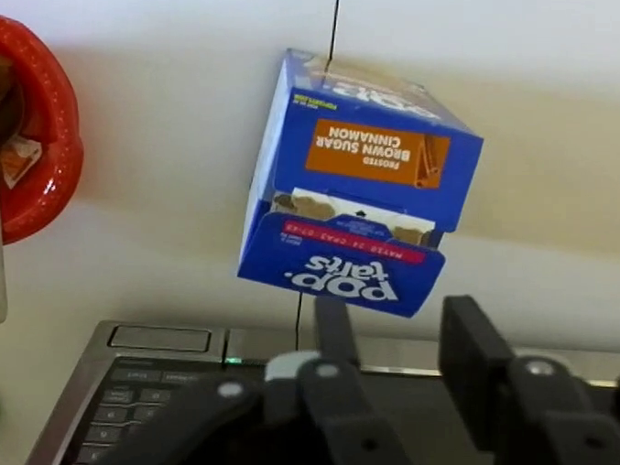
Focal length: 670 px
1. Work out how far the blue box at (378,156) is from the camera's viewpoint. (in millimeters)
I'd estimate 301 mm.
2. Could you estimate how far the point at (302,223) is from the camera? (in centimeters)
Roughly 30.3 cm from the viewpoint.
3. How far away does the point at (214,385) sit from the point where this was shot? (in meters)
Somewhere near 0.117 m.
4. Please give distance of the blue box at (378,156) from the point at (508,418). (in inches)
7.4 in or so.
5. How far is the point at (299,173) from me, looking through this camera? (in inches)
The camera is 11.8 in from the point at (299,173).
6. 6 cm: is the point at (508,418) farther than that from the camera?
yes
